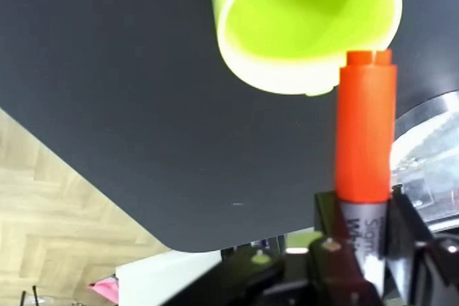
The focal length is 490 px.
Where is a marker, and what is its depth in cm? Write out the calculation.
Position in the image: (368, 73)
Edges: (335, 169), (390, 172)
Apparent span = sqrt((390 - 335)^2 + (172 - 169)^2) = 55 px
Actual span ≈ 1.7 cm
Distance from the camera = focal length * actual span / apparent span = 490 * 1.7 / 55 = 15.1 cm
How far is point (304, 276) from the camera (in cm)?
12.4
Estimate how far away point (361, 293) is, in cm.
10.1
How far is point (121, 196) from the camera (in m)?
0.498
